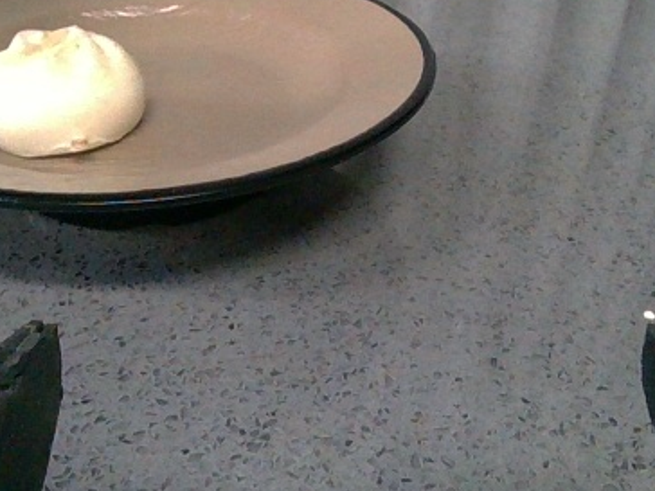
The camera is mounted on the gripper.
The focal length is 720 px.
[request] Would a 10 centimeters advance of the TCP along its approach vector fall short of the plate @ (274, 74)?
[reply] yes
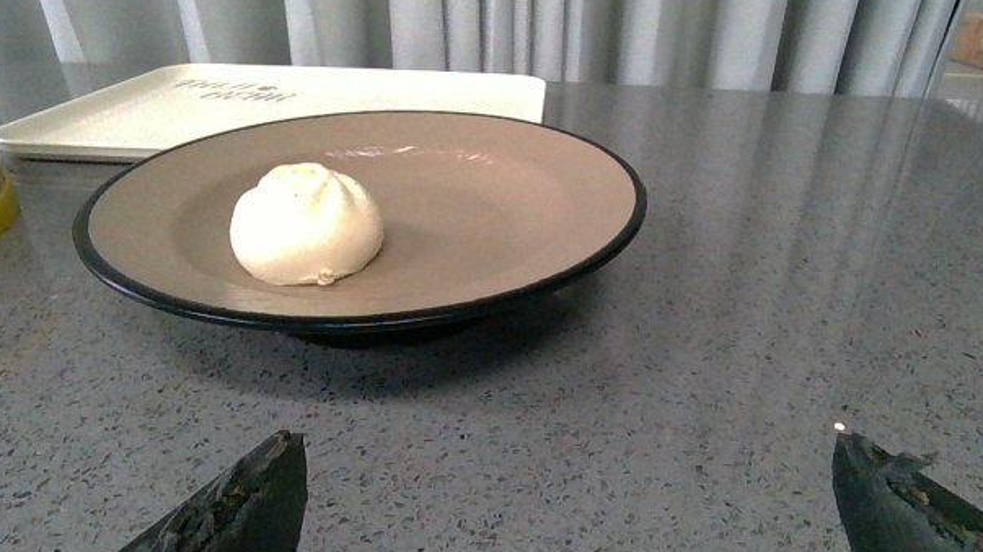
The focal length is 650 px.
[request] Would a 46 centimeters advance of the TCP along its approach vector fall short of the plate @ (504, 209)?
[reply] no
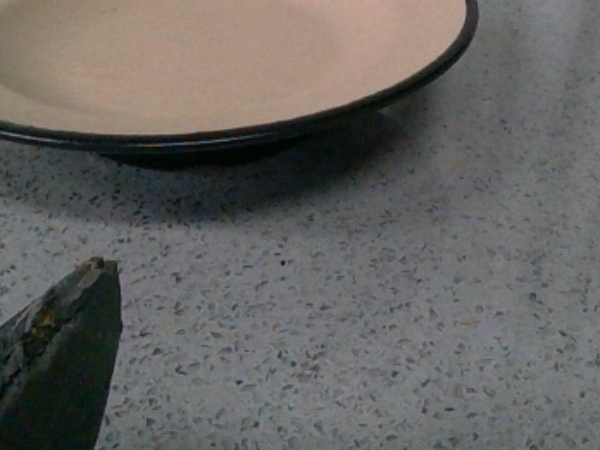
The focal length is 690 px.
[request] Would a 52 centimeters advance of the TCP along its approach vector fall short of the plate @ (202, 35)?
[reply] no
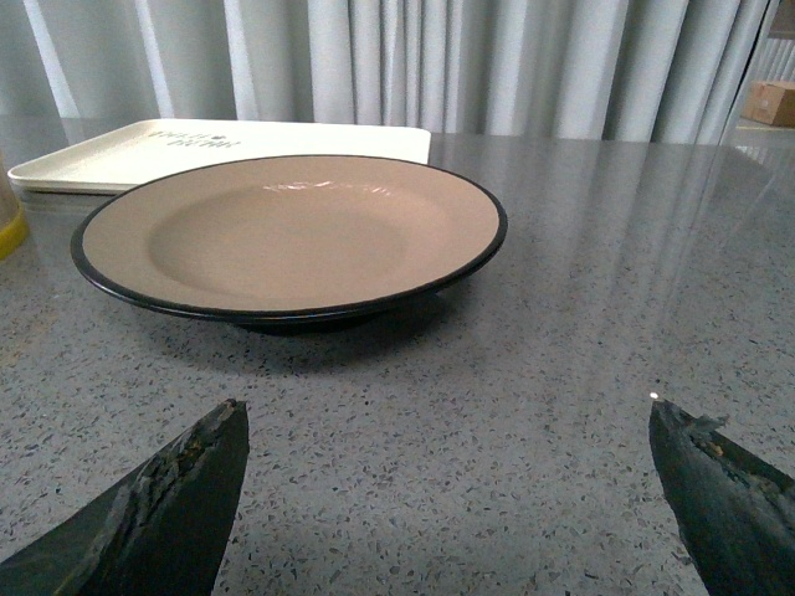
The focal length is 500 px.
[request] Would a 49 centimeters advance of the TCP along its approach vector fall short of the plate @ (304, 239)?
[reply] no
